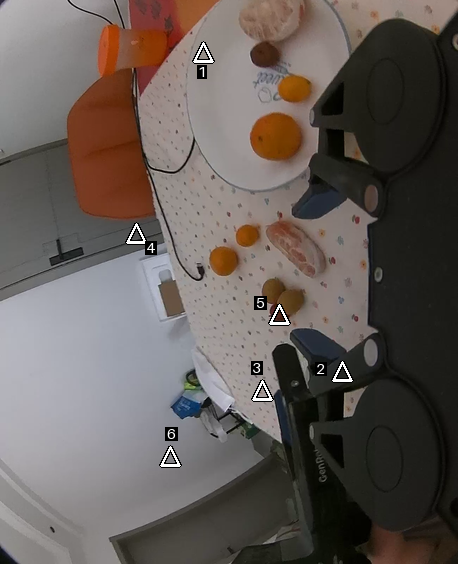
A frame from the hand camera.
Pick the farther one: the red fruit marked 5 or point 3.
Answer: My answer is point 3.
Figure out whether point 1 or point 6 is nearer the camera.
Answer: Point 1 is in front.
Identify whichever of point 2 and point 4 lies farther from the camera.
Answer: My answer is point 4.
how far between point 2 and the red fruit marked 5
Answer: Looks like 21.9 cm.
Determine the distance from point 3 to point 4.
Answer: Approximately 149.7 cm.
